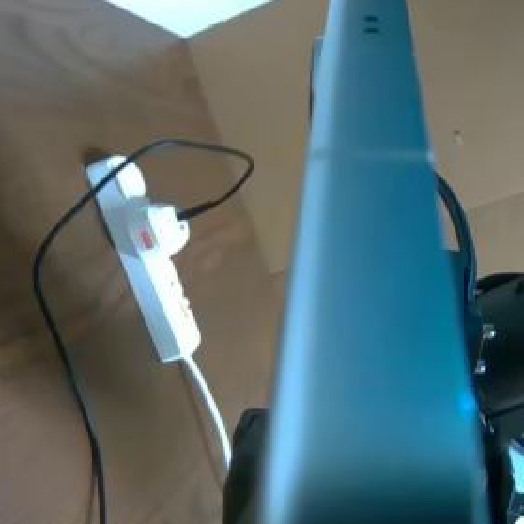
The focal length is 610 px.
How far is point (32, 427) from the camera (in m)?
0.411
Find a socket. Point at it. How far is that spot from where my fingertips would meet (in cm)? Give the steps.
Where the fingertips would meet: pixel (342, 461), depth ≈ 9.5 cm
Socket: pixel (158, 275), depth ≈ 59.7 cm
Forward = object depth - fingertip depth = 59.7 - 9.5 = 50.2 cm
Right of the fingertips ≈ -18.5 cm
Down from the fingertips ≈ -0.5 cm
Straight-line distance = √(forward² + right² + down²) = √(50.2² + (-18.5)² + (-0.5)²) = 53.5 cm
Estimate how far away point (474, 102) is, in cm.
91.7
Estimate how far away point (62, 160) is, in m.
0.548
